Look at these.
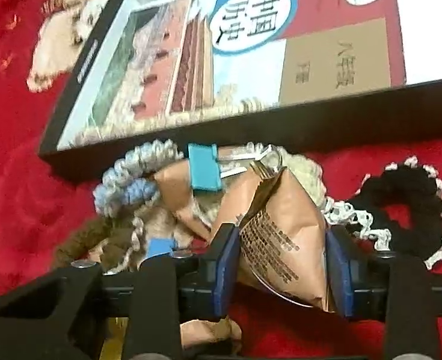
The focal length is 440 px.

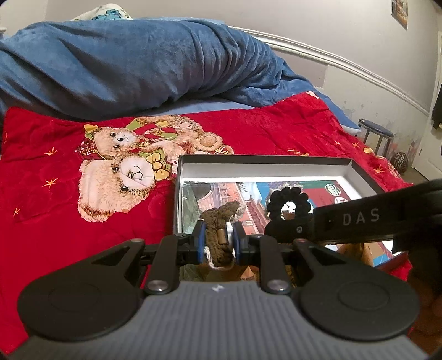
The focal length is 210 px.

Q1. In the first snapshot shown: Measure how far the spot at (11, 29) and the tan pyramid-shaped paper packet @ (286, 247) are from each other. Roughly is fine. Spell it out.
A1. Sixty-one centimetres

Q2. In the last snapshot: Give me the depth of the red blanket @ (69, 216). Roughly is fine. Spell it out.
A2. Twenty centimetres

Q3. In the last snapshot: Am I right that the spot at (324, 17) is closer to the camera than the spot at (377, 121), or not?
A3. Yes

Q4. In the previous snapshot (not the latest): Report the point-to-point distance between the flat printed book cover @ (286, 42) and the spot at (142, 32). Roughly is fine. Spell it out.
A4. Sixteen centimetres

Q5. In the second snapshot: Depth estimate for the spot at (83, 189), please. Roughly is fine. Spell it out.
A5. Twenty-five centimetres

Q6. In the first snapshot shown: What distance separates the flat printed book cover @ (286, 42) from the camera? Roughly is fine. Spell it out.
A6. Thirty-one centimetres

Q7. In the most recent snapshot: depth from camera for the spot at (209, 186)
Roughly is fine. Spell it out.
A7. Twenty-eight centimetres

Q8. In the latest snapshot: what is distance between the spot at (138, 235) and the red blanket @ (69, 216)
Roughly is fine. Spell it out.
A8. Ten centimetres

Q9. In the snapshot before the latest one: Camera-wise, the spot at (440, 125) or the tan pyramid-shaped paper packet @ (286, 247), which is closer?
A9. The tan pyramid-shaped paper packet @ (286, 247)

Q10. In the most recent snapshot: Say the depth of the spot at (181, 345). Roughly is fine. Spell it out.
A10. Four centimetres

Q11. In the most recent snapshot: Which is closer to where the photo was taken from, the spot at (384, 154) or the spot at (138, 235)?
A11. The spot at (138, 235)

